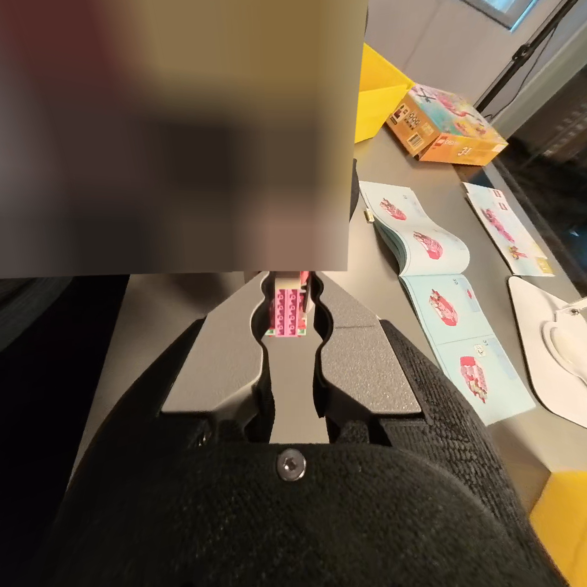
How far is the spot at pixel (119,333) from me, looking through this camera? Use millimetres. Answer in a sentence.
The z-distance from the camera to the spot at pixel (119,333) is 209 millimetres.

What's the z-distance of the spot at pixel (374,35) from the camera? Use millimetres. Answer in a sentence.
Seen from the camera, the spot at pixel (374,35) lies at a depth of 2350 millimetres.

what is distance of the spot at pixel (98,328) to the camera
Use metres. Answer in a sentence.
The camera sees the spot at pixel (98,328) at a depth of 0.283 metres.

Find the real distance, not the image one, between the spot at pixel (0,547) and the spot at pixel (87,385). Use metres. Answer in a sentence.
The direct distance between the spot at pixel (0,547) and the spot at pixel (87,385) works out to 0.118 metres.

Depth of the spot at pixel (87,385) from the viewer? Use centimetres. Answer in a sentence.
Seen from the camera, the spot at pixel (87,385) lies at a depth of 24.9 centimetres.

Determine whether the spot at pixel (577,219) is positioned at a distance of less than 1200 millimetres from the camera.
Nope.

